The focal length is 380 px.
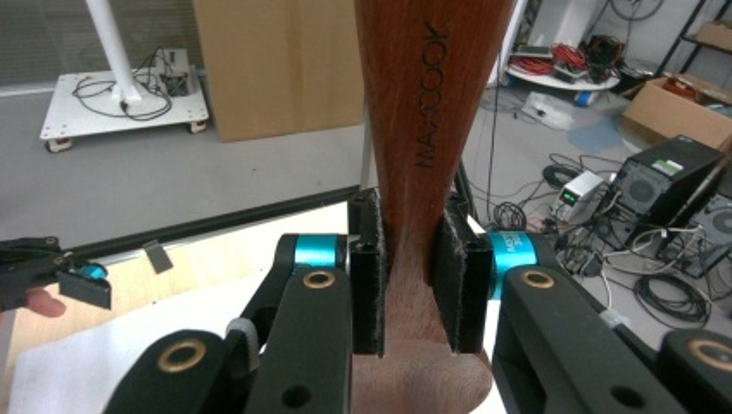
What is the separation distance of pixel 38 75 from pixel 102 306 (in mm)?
2478

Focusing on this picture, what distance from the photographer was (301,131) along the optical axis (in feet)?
6.301

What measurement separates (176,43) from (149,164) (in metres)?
1.007

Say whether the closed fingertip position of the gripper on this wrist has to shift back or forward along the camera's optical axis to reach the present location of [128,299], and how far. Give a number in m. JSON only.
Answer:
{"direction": "forward", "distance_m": 0.327}

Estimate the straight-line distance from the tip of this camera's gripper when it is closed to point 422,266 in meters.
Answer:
0.022

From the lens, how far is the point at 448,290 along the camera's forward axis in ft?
0.278

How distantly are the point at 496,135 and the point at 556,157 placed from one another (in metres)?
0.334

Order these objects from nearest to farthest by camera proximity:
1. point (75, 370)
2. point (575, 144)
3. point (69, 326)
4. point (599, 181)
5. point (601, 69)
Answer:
point (75, 370) → point (69, 326) → point (599, 181) → point (575, 144) → point (601, 69)

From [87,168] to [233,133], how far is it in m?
0.616

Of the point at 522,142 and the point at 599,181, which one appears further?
the point at 522,142

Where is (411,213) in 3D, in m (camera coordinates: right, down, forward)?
(0.010, 0.001, 0.083)

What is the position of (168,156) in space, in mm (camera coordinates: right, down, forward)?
(-885, -225, 1676)

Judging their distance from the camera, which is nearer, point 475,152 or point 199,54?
point 475,152

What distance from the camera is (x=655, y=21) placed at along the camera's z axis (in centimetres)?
251.8

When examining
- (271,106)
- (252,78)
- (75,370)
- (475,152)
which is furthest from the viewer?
(475,152)

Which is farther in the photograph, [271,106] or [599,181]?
[271,106]

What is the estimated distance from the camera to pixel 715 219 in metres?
1.260

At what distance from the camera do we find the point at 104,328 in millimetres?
397

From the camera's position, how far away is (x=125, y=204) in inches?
56.39

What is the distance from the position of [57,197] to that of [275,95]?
95.4 centimetres

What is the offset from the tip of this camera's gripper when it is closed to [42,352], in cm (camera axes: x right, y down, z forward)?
(-33.3, 14.0, 26.1)

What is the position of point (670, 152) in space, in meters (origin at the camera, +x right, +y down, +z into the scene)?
(1.125, -0.198, 1.373)

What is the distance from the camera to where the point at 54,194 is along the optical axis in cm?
144.0

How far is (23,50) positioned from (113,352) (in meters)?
2.376

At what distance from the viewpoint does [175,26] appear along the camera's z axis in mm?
2162

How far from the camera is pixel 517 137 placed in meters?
2.086

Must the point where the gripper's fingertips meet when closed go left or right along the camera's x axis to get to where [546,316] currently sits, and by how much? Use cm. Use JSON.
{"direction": "right", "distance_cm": 1.9}
